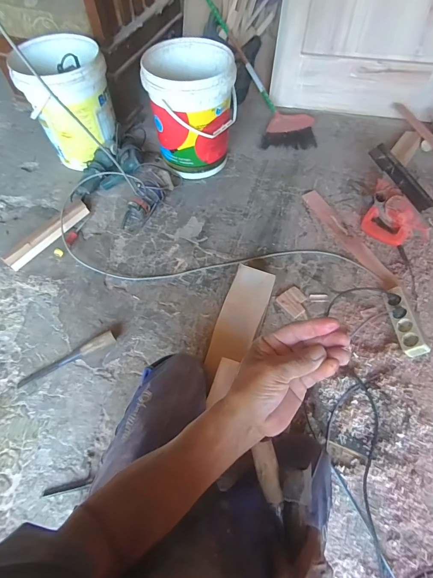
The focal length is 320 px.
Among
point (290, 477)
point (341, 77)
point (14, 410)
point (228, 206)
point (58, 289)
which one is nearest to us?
point (290, 477)

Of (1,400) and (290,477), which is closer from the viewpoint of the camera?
(290,477)

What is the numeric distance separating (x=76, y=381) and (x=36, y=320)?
0.244 metres

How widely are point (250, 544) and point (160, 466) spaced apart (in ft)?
0.813

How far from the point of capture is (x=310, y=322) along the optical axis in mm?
339

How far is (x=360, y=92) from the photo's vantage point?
141.4 centimetres

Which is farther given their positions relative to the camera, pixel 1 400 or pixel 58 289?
pixel 58 289

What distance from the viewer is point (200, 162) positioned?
3.934 ft

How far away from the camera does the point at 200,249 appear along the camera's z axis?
3.548 ft

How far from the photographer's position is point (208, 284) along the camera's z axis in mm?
1009

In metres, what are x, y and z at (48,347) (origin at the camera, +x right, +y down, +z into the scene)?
(-0.486, 0.169, 0.916)

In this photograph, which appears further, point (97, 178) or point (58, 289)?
point (97, 178)

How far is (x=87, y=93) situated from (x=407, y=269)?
47.46 inches

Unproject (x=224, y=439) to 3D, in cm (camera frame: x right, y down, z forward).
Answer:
(0.8, 15.9, 33.5)

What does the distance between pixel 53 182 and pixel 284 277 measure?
39.17 inches

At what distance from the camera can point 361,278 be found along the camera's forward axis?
3.305 feet

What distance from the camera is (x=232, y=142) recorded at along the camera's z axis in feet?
4.542

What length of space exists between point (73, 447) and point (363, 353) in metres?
0.784

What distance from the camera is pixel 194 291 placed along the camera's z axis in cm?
99.9

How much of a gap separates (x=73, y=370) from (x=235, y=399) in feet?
2.284

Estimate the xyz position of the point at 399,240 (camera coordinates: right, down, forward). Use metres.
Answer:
(0.589, -0.155, 1.020)

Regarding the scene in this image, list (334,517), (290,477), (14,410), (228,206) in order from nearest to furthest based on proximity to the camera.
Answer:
(290,477)
(334,517)
(14,410)
(228,206)

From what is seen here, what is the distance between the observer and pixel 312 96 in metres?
1.460
